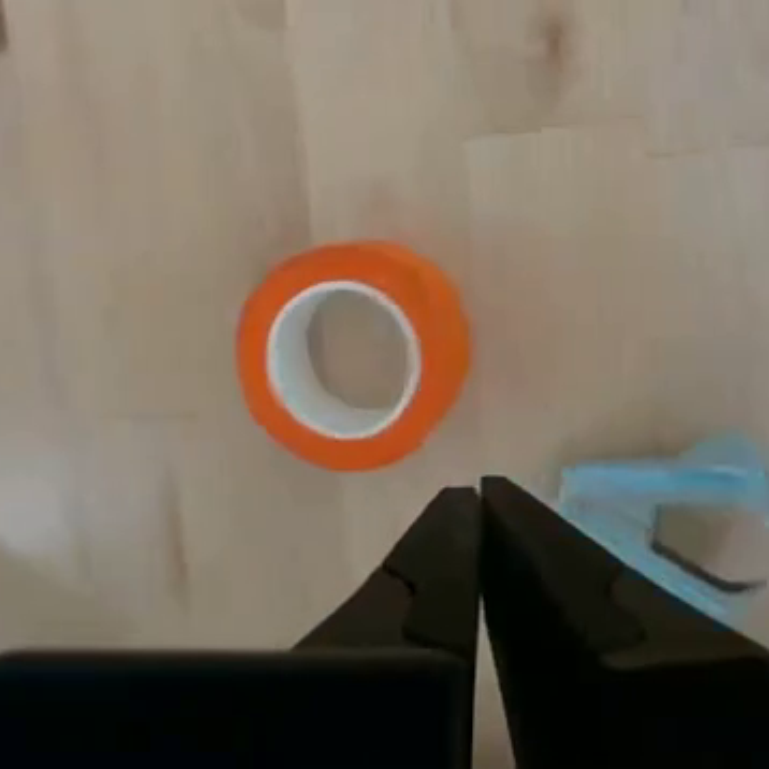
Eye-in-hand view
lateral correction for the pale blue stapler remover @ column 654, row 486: right
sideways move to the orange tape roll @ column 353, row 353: left: 2.7 centimeters
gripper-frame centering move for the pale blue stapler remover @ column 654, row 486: right: 5.7 centimeters, then down: 3.7 centimeters
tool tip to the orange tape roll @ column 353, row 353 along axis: 10.5 centimeters
